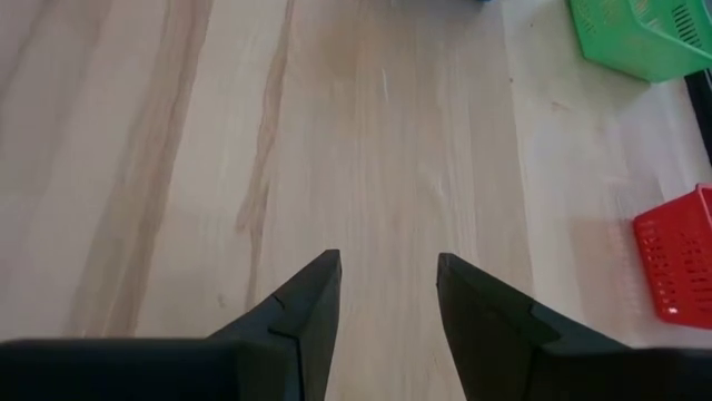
Which one's nearer to the gripper jaws — the red basket at (673, 228) or the green basket at (646, 37)?
The red basket

